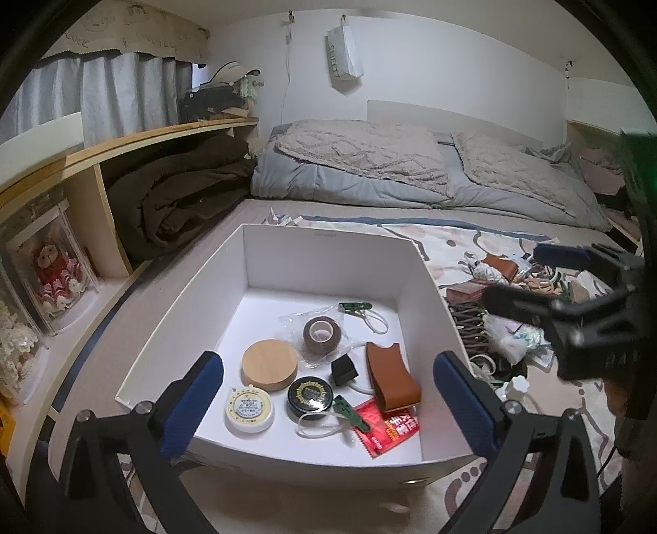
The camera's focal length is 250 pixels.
The distance between the camera and the white open box at (197, 296) comes out to 10.0 inches.
The distance from the bag at (322, 335) to the red packet at (386, 427) is 5.4 inches.
In camera coordinates, the bag at (322, 335) has a depth of 12.3 inches.
The distance between the lens and the red packet at (386, 427) is 9.2 inches.
Comparing the spot at pixel (515, 153) and the white tape measure at (249, 411), the more distant object is the spot at pixel (515, 153).
The camera is separated from the black round tin at (310, 397) by 9.8 inches.
Given the brown leather case at (392, 376) and the grey duvet at (370, 181), the farther one from the lens is the grey duvet.
The spot at pixel (138, 269) lies at roughly 17.5 inches from the camera.
